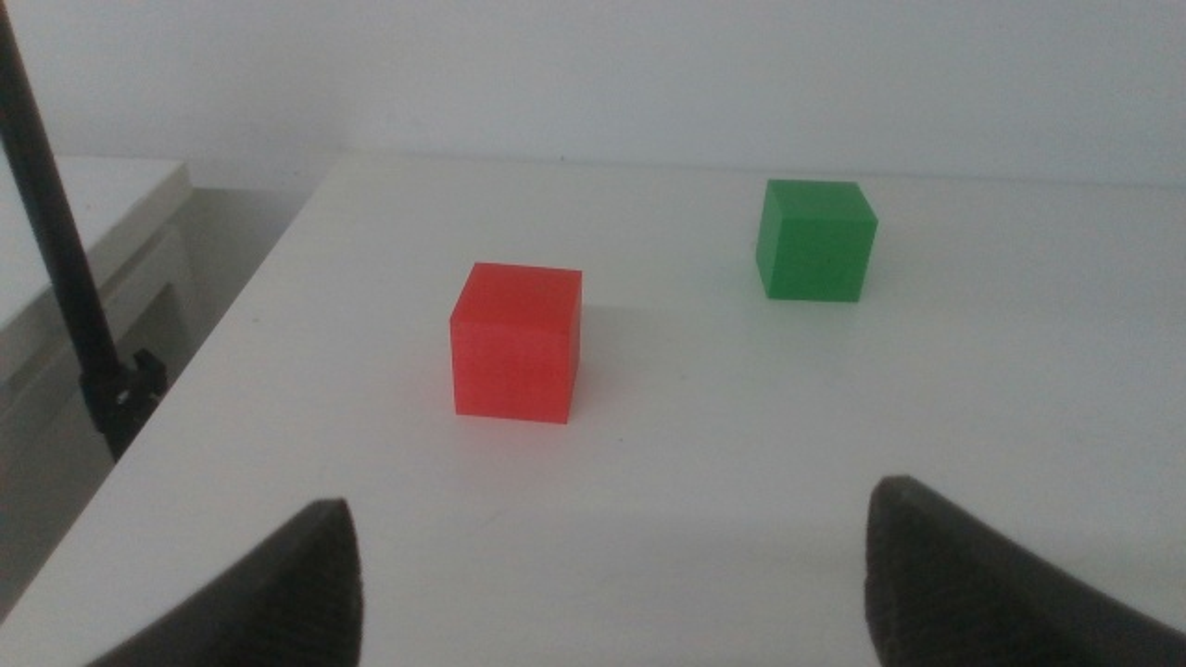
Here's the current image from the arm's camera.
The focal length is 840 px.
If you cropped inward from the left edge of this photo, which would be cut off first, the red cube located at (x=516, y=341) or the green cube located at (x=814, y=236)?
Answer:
The red cube.
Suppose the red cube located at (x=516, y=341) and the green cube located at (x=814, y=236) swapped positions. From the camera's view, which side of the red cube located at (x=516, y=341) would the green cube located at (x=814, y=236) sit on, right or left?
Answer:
Left.
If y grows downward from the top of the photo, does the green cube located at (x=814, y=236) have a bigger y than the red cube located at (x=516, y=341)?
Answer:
No.
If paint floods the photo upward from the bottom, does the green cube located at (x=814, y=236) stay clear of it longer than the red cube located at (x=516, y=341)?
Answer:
Yes.
